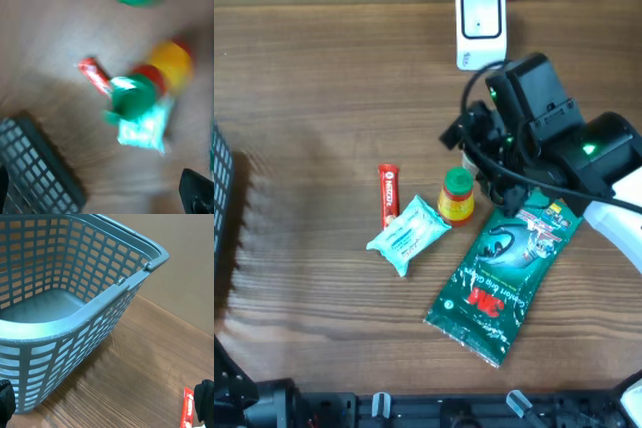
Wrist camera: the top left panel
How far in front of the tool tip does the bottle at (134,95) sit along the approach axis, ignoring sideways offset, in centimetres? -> 10.5 centimetres
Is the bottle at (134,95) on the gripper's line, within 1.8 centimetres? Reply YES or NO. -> NO
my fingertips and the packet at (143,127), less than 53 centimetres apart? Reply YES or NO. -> YES
